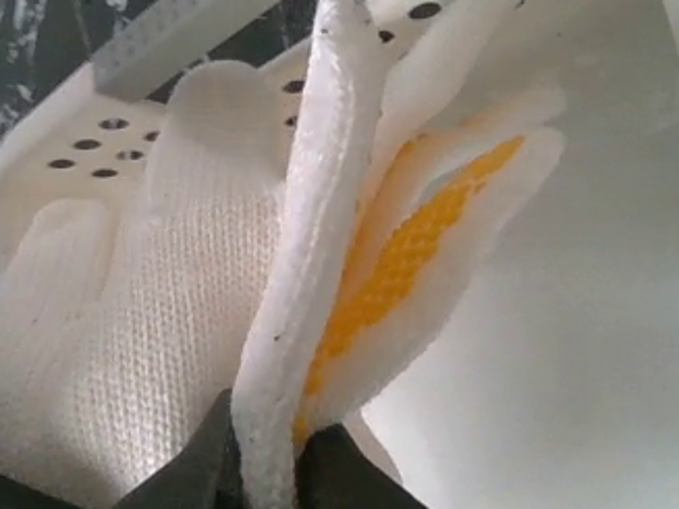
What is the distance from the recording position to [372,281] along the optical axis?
0.426ft

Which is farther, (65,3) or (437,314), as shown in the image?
(65,3)

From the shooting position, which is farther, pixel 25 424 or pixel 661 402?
pixel 661 402

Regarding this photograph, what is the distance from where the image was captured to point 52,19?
1.298ft

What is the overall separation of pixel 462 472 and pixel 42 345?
0.411 feet

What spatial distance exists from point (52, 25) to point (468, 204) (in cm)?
32.1

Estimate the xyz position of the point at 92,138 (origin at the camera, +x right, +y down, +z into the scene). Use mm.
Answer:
(-73, -34, 239)

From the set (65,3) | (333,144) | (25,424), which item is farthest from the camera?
(65,3)

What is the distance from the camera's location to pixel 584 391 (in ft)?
0.673

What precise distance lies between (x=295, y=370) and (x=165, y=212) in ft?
0.208

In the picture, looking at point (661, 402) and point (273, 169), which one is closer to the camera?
point (273, 169)

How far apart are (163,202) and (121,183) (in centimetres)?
11.7

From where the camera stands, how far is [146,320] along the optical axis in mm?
149

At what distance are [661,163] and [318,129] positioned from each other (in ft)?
0.362

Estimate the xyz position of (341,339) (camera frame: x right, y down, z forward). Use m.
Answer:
(0.000, 0.013, 0.121)

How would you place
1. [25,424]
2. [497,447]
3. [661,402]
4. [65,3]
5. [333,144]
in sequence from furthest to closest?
[65,3] > [497,447] > [661,402] > [25,424] > [333,144]

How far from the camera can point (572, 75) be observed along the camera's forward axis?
214 mm

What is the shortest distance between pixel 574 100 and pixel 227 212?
0.337 ft

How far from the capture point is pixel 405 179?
0.477 ft

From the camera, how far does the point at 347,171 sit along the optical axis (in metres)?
0.117

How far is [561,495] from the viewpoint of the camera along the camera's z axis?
20.6 centimetres

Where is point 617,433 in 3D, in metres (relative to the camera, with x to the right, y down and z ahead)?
(0.067, 0.043, 0.199)

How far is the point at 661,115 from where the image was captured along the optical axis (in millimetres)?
199
